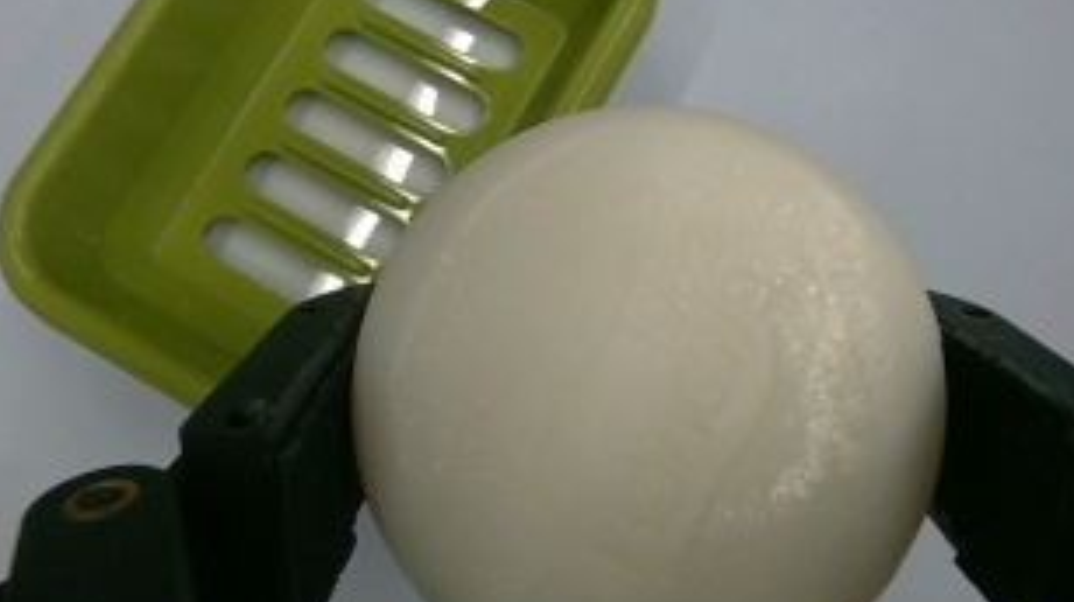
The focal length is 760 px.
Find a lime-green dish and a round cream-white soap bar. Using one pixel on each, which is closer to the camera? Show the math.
Lime-green dish: at (390, 12), depth ≈ 18.4 cm
Round cream-white soap bar: at (652, 358), depth ≈ 7.5 cm
Compare the depths: 7.5 < 18.4
Closer: round cream-white soap bar
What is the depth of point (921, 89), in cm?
19.1
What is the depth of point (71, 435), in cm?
17.1
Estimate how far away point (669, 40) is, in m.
0.194
